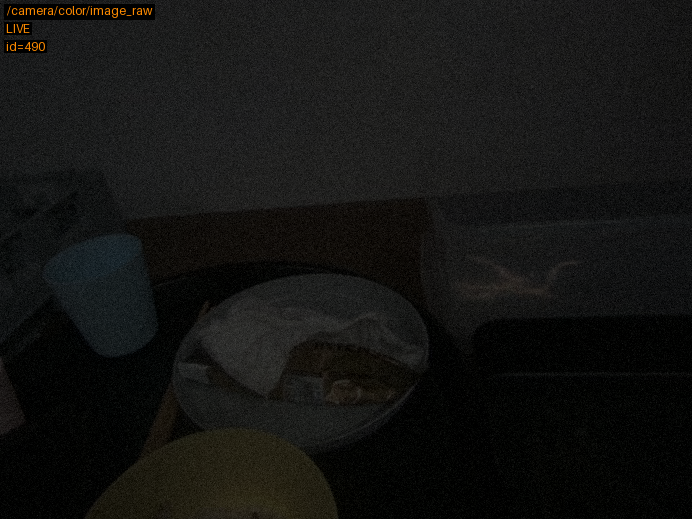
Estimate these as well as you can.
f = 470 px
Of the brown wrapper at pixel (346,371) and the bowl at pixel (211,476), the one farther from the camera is the brown wrapper.
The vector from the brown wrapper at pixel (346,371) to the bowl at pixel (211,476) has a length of 11 cm.
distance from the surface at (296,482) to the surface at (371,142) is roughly 45 cm
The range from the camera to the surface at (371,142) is 59 cm.
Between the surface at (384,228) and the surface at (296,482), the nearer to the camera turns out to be the surface at (296,482).
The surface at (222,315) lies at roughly 39 cm from the camera.
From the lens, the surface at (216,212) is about 65 cm away.
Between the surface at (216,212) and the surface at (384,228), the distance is 25 cm.
